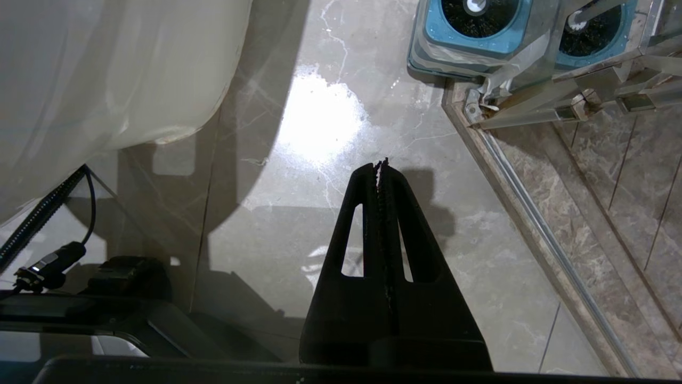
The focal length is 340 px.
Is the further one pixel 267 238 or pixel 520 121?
pixel 267 238

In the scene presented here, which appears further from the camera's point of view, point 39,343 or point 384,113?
point 384,113

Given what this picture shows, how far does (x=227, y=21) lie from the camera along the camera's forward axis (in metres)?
0.464

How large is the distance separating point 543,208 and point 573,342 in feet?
0.813

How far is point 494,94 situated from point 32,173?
45.6 centimetres

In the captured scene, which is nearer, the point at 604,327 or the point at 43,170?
the point at 43,170

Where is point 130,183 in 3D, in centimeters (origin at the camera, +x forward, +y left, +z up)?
(56.4, 35.0, 1.5)

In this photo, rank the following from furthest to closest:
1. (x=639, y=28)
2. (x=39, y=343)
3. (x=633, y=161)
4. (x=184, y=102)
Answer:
1. (x=633, y=161)
2. (x=184, y=102)
3. (x=39, y=343)
4. (x=639, y=28)

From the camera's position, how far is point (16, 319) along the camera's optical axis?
35.5 cm

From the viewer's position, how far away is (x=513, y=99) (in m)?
0.378

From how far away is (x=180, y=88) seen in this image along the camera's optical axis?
42.7cm

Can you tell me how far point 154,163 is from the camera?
0.558 m

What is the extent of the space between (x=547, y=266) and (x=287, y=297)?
1.361 feet

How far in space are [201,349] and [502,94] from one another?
0.463 metres

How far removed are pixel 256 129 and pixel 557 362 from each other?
621 millimetres

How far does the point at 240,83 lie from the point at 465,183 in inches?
15.11

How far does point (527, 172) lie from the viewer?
0.491 metres

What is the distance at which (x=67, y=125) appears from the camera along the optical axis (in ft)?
0.744

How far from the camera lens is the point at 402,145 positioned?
1.758 feet

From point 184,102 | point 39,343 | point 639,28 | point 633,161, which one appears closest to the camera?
point 639,28

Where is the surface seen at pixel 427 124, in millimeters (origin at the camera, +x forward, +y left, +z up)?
(531, -130, 105)

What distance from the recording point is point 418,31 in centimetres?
40.6

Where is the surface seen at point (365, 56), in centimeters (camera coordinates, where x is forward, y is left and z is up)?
(52.3, -3.4, 20.7)
